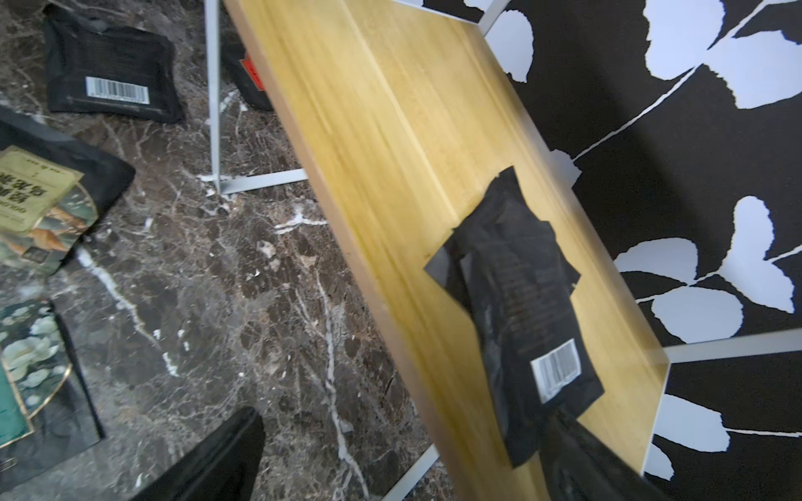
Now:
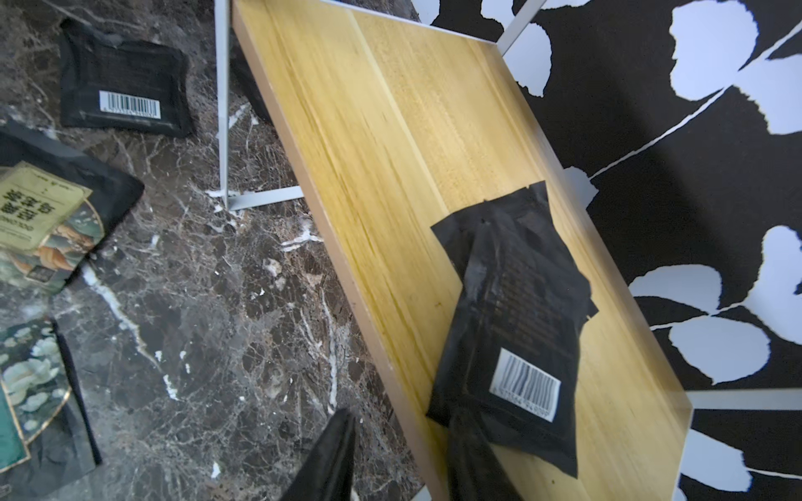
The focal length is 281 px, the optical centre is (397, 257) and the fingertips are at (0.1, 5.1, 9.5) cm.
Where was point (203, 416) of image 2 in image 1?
[204, 392]
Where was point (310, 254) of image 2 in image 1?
[303, 236]
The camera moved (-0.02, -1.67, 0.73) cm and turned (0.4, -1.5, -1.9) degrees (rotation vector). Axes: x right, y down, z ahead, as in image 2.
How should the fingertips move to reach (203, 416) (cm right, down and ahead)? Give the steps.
In image 1: (204, 392)
Lens distortion: small
With the camera's turn undone = (204, 392) rotated by (-0.4, 1.5, 1.9) degrees = (210, 386)
Disparity in y = 386 - 416 = -30 px
Pixels from centre = 386 - 257 = 129 px
Depth = (focal length * move down - pixels from centre * move ahead) / disparity = (281 * (-1.67) - 129 * 0.73) / (-30) = (-469.27 - 94.17) / (-30) = -563.44 / (-30) = 18.8 cm
Right of the camera: about -13.0 cm
Down from the camera: about 10.0 cm
From the fingertips = (right, down, depth) - fingertips = (-13.0, 10.0, 18.8) - (0.1, 5.1, 9.5) = (-13.1, 4.9, 9.3) cm
If I closed now, would that point be between the fingertips? no
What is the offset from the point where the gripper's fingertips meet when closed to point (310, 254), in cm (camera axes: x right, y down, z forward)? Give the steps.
In image 1: (303, 236)
Lens distortion: small, but non-square pixels can throw off triangulation
Estimated depth: about 26.5 cm
Right of the camera = (x - centre x) * depth / focal length = (310 - 397) * 26.5 / 281 = -8.2 cm
Down from the camera = (y - centre y) * depth / focal length = (254 - 257) * 26.5 / 281 = -0.3 cm
From the fingertips = (right, down, depth) - fingertips = (-8.2, -0.3, 26.5) - (0.1, 5.1, 9.5) = (-8.3, -5.4, 17.0) cm
If I closed now, would that point be between the fingertips? no
